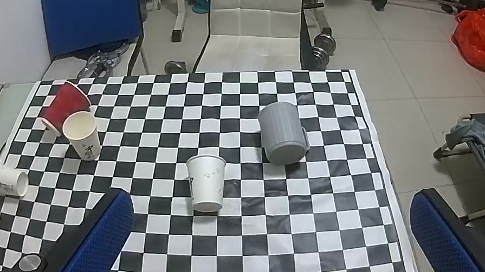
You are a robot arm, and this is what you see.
Which way across the photo must the grey cup at pixel <283, 132> be dragged so that it reaches the red cup at pixel <65, 104>? Answer right or left.
Left.
Is the red cup at pixel <65, 104> sitting left or right of the white paper cup at pixel <206, 181> in the photo?
Left.
Suppose the fingers open to 3 centimetres. Is the white paper cup at pixel <206, 181> narrow enough to slip between them? Answer yes or no.
No.
Down or up in the picture: which way must the red cup at pixel <65, 104> go to end up at the white paper cup at pixel <206, 181>?
Down.
